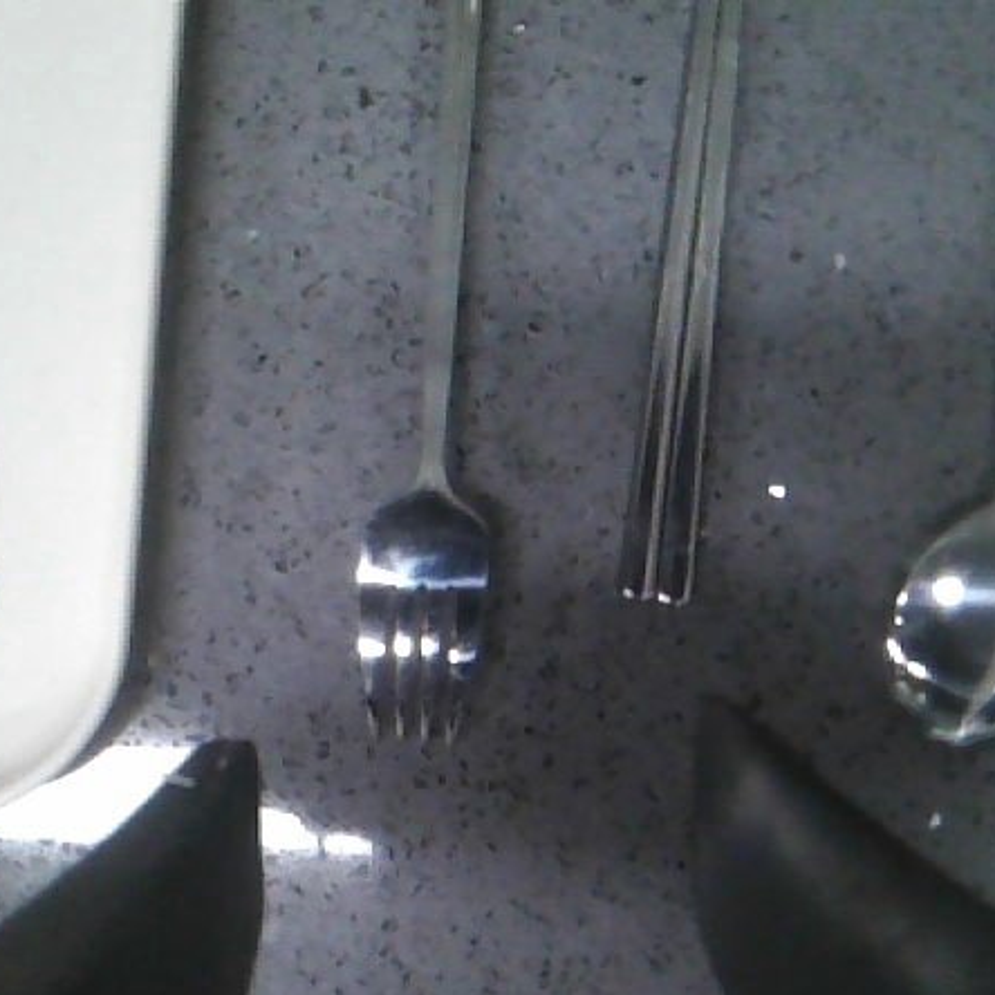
how far forward along the gripper's pointing direction is the spoon at (987, 633) relative to the finger tips
Roughly is fine. -> 4 inches
How far ahead of the fingertips is the silver fork at (422, 572), measured along the gripper's pointing direction? Roughly is fine. -> 4 inches
Need to know: does aligning with the silver fork at (422, 572) require a leftward move of the jaws? -> yes
If the gripper were to line up with the spoon at (987, 633), would it shift left or right? -> right
